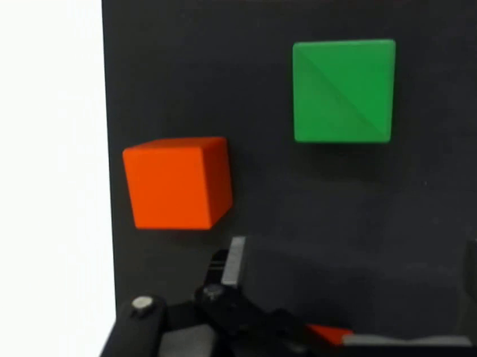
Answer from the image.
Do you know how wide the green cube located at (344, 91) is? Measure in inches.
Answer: Roughly 1.9 inches.
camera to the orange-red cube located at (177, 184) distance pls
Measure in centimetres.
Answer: About 22.2 centimetres from the camera.
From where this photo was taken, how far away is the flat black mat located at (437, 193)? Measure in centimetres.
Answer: It's about 24.9 centimetres away.
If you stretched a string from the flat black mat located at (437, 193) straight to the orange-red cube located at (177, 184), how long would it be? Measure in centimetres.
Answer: Somewhere around 16.3 centimetres.
